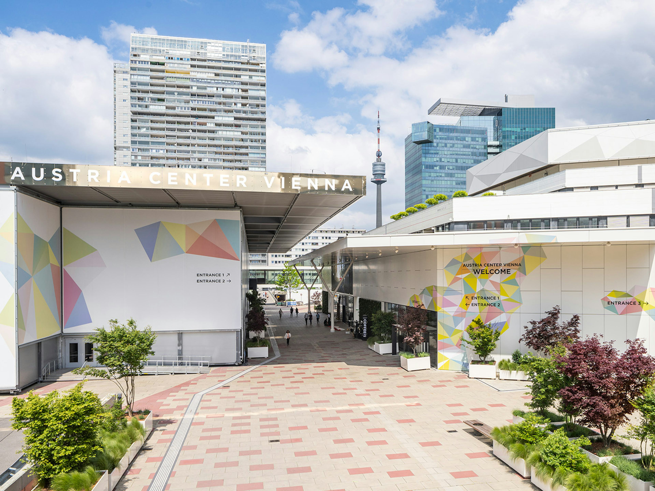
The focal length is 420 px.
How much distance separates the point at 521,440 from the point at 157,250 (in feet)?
60.0

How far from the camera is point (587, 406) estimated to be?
980 cm

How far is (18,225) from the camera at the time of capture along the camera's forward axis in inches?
696

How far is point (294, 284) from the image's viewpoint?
7906 centimetres

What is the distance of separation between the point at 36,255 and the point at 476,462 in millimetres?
19360

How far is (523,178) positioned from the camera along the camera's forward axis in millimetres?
37625

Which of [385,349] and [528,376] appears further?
[385,349]

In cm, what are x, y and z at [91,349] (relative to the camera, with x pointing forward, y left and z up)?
(2148, 1199, -528)

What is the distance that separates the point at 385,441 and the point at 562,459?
15.6 ft

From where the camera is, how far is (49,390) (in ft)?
58.7

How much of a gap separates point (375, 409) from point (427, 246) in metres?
8.99

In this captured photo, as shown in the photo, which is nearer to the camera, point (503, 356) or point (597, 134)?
point (503, 356)

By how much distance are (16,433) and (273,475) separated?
9212mm

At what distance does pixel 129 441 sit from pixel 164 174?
1081 centimetres

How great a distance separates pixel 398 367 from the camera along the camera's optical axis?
2255cm

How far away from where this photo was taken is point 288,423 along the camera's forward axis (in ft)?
45.4

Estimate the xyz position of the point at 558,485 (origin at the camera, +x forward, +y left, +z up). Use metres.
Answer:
(8.77, -4.79, -4.97)

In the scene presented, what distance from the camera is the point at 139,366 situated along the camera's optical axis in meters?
13.2

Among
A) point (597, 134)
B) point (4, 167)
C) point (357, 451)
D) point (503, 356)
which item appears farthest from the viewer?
point (597, 134)

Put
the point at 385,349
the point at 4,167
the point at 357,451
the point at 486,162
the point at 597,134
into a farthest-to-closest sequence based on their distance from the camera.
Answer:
the point at 486,162
the point at 597,134
the point at 385,349
the point at 4,167
the point at 357,451

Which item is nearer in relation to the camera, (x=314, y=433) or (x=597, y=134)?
(x=314, y=433)

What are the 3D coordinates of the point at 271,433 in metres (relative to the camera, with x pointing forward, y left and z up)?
(12.95, 1.71, -5.75)

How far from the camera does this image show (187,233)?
22.0 meters
